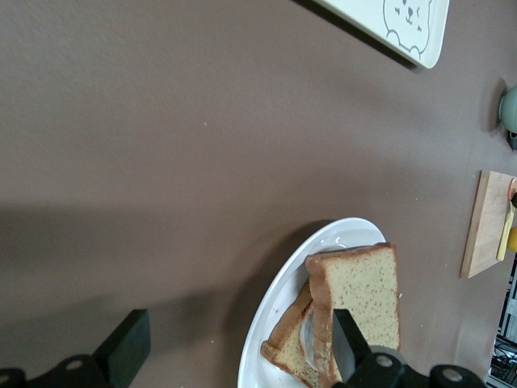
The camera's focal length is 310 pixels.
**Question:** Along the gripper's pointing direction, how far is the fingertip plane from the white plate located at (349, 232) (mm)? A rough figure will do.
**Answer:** The remaining forward travel before the fingers are even with the white plate located at (349, 232) is 124 millimetres.

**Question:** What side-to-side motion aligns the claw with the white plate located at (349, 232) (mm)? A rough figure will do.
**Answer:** The lateral move that lines the hand up with the white plate located at (349, 232) is 91 millimetres to the right.

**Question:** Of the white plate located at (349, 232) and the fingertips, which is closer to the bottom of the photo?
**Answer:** The fingertips are nearer the bottom of the photo than the white plate located at (349, 232).

